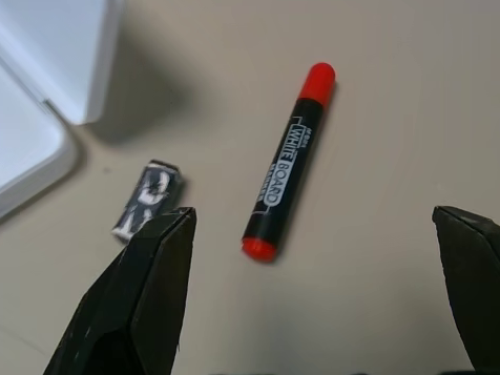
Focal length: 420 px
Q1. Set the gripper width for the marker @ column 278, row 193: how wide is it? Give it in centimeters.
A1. Approx. 1.6cm.

